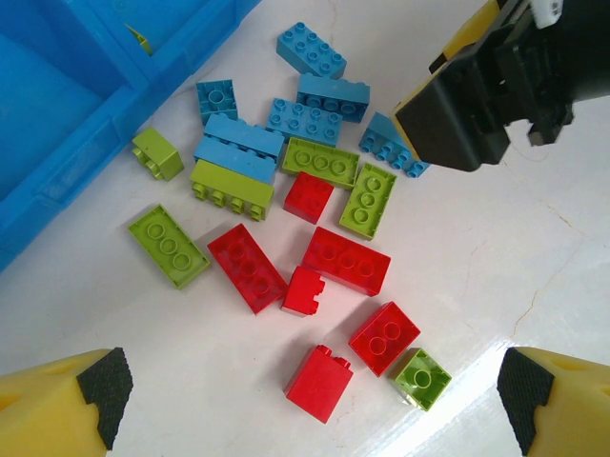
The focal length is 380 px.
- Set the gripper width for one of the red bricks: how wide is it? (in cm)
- 3.4 cm
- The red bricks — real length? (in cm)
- 6.5 cm
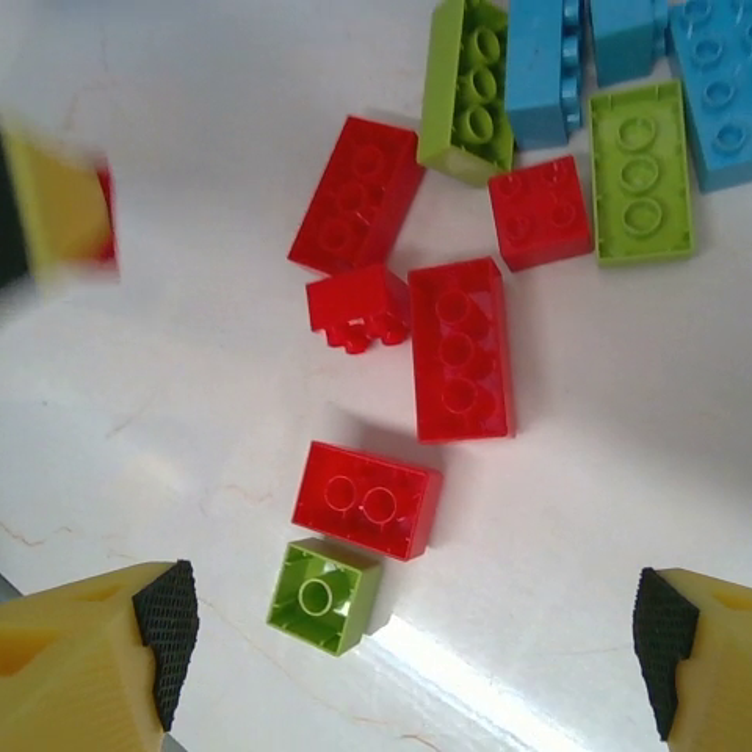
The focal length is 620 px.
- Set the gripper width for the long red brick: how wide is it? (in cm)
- 3.4 cm
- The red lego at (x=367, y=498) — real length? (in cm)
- 5.1 cm
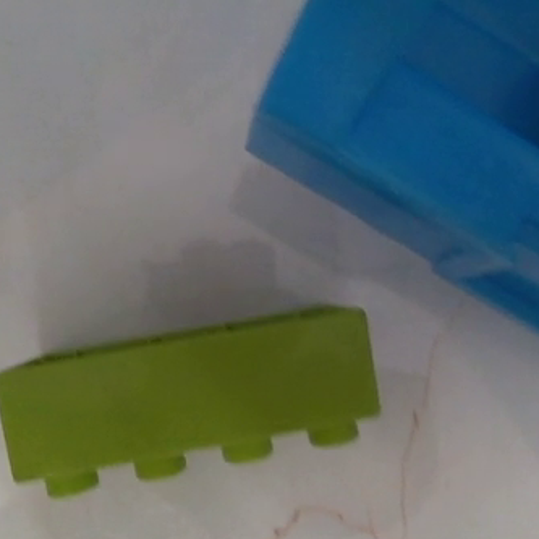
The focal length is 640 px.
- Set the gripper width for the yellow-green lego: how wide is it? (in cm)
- 1.9 cm
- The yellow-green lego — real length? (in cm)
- 6.2 cm
